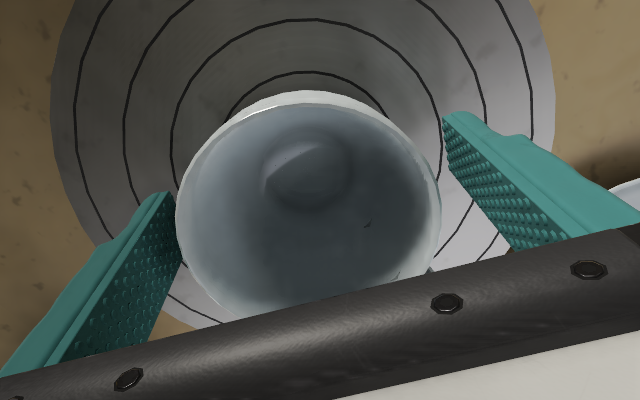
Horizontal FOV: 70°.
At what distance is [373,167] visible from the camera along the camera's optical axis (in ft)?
0.623

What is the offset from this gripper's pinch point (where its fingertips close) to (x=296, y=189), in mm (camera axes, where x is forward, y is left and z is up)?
(16, 6, -3)

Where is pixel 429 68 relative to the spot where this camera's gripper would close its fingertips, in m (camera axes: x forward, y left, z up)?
(0.003, -0.049, 0.046)

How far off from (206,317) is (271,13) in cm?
15.2

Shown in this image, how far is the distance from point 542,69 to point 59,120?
0.203 metres

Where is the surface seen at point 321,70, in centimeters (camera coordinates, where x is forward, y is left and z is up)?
(18.7, -0.1, 5.3)

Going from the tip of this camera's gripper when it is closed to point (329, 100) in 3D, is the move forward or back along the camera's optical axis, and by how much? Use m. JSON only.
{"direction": "back", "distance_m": 0.056}

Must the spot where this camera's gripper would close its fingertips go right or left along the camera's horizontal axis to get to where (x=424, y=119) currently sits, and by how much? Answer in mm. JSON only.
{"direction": "right", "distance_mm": 49}

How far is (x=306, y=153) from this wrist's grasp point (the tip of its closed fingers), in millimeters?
15

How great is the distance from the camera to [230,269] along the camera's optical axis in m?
0.172

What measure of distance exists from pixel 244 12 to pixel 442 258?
14.5 cm

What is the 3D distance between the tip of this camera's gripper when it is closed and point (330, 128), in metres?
0.023

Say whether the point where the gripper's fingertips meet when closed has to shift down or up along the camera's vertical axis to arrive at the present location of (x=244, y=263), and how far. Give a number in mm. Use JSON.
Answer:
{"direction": "down", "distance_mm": 33}

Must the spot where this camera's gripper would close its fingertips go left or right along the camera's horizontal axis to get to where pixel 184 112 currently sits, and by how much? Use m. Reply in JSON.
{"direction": "left", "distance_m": 0.053}

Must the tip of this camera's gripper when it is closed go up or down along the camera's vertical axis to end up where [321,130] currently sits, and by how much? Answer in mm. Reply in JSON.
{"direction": "up", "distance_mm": 21}

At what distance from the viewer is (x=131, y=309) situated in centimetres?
13.3

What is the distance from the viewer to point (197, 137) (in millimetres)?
197

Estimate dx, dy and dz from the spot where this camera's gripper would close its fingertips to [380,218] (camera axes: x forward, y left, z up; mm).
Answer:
(4, -29, -16)

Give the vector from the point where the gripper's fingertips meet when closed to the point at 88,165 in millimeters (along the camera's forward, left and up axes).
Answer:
(15, 98, 7)

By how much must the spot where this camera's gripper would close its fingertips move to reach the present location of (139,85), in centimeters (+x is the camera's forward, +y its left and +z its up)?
(0.1, 7.0, 3.9)
